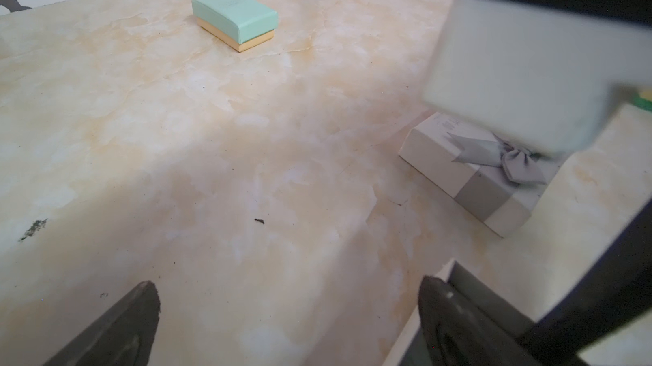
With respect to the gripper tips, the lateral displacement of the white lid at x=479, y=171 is 11.3cm right.
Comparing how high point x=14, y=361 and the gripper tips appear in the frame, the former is lower.
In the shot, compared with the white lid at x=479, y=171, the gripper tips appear lower.
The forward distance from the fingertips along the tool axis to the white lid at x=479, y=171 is 7.2cm.
